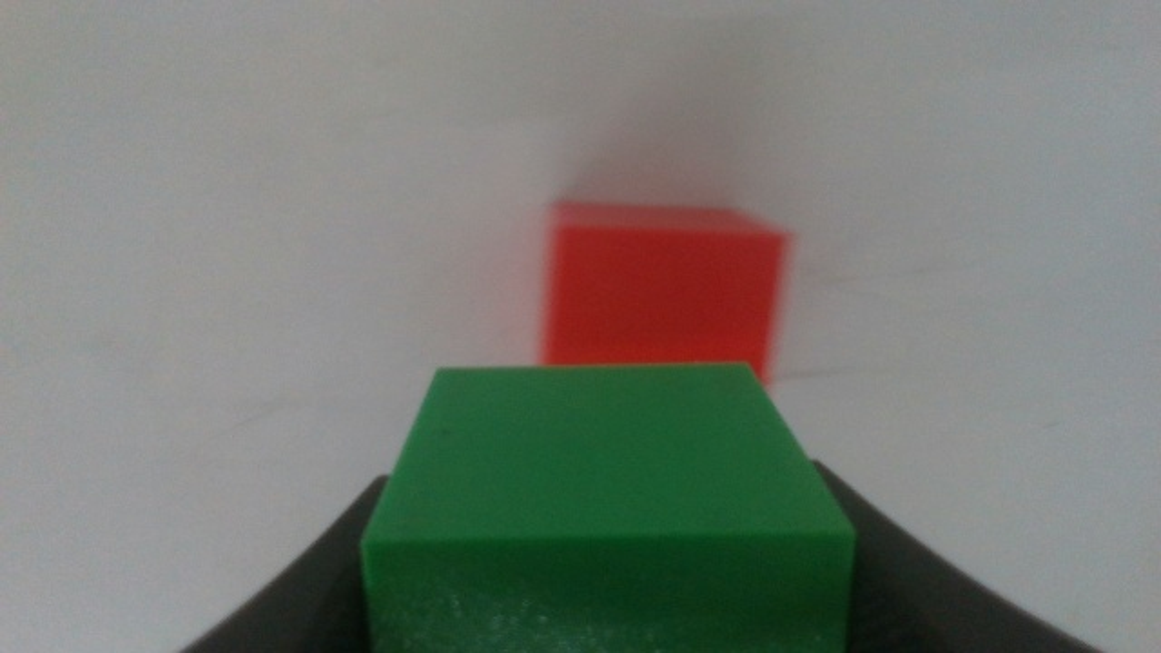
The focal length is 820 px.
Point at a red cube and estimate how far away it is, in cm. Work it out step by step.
Location: (666, 278)
Edges: (549, 280), (781, 297)
Span in the image = √((781 − 549)² + (297 − 280)²) = 233 px
True span ≈ 5.2 cm
Depth = focal length × true span / span in the image = 820 × 5.2 / 233 = 18.3 cm
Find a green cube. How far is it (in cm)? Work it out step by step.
Location: (606, 517)
Edges: (376, 508), (839, 508)
Span in the image = 839 − 376 = 463 px
True span ≈ 5.5 cm
Depth = focal length × true span / span in the image = 820 × 5.5 / 463 = 9.7 cm
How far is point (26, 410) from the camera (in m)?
0.214
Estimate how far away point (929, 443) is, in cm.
23.9
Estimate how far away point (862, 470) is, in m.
0.237
